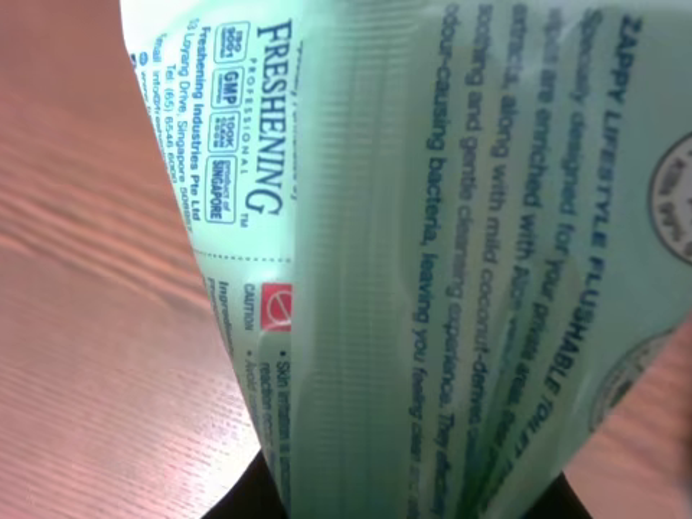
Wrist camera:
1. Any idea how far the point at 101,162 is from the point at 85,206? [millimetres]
27 millimetres
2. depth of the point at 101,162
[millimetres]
261 millimetres.
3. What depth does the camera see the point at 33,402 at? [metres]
I'd estimate 0.271 metres.
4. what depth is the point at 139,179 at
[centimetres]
26.1 centimetres.
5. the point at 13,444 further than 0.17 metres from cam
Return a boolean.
True
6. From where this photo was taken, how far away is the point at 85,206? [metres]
0.263 metres from the camera.
